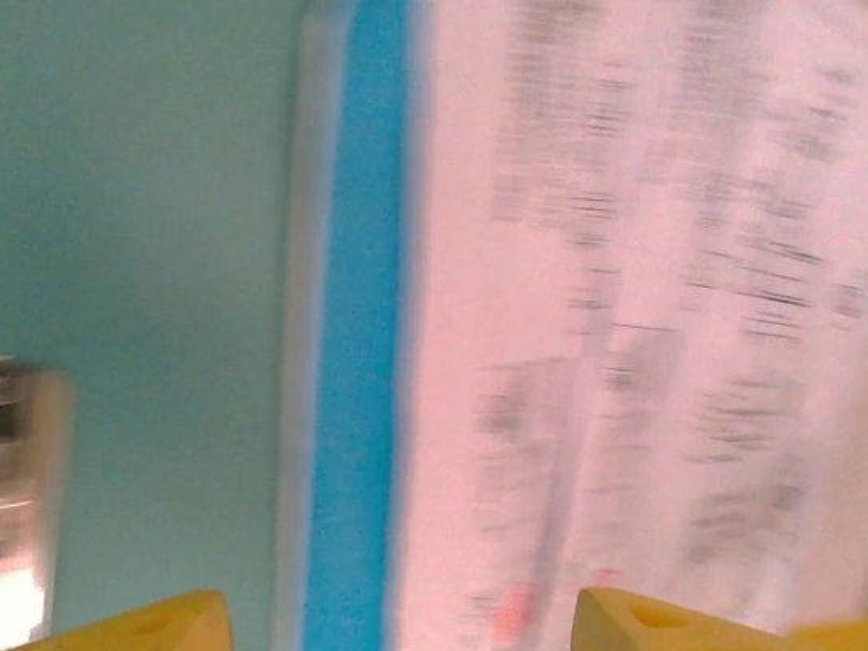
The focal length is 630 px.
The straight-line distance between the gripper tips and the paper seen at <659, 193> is 6.7 inches.
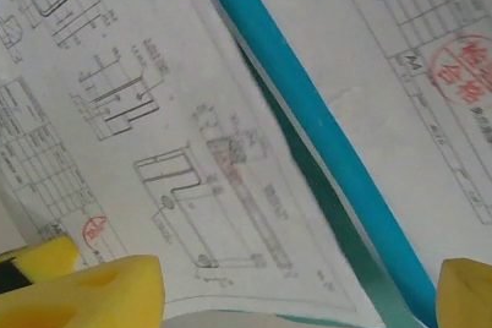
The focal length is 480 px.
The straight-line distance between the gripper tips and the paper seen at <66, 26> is 7.8 inches.
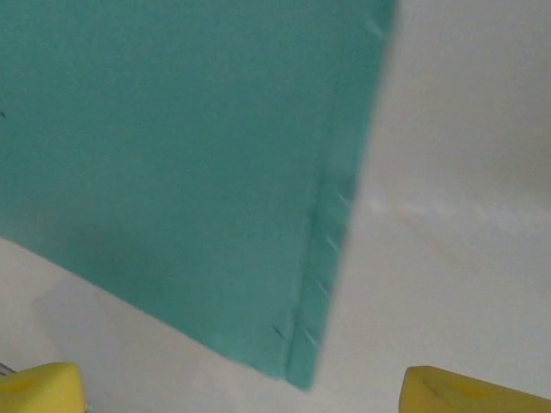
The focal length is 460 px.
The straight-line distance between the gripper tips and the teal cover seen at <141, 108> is 4.2 inches.
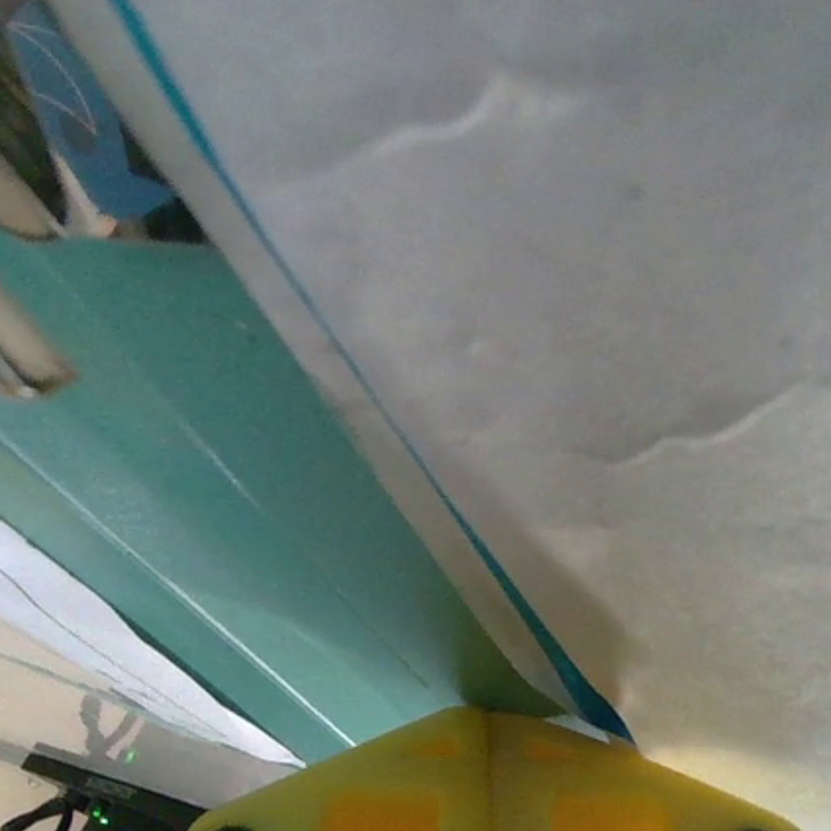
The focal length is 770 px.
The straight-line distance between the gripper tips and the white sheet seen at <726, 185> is 3.1 inches.
